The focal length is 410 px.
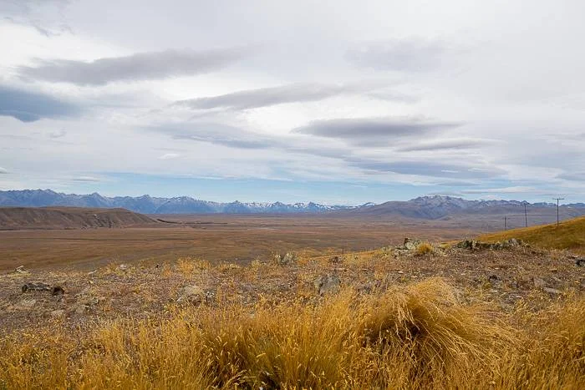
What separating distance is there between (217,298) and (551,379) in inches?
245

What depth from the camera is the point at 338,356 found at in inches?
154

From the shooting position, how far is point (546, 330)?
4.88m

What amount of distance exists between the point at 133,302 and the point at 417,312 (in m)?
7.16

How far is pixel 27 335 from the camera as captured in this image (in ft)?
16.7

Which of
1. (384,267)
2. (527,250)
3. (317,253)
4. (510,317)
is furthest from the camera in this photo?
(317,253)

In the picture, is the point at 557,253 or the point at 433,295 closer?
the point at 433,295

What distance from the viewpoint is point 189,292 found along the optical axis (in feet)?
32.9

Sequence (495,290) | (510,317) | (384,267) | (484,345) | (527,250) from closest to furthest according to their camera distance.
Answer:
1. (484,345)
2. (510,317)
3. (495,290)
4. (384,267)
5. (527,250)

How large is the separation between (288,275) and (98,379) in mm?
10122

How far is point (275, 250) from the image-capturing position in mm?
73625

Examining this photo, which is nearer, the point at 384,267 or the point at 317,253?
the point at 384,267

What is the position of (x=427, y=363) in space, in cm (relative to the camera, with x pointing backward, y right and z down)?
(-429, 141, 176)

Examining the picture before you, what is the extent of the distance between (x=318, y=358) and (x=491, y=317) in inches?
107

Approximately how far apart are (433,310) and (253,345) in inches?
84.7

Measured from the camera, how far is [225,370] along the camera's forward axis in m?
4.26

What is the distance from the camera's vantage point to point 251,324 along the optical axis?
483 centimetres

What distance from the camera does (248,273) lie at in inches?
557

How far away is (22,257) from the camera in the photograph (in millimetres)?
64375

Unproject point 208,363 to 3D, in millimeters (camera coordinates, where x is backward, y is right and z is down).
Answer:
(-3904, -797, 1602)

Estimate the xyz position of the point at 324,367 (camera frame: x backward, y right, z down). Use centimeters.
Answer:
(-382, 30, 160)

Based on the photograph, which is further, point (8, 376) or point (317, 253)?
point (317, 253)

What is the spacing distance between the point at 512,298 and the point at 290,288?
197 inches
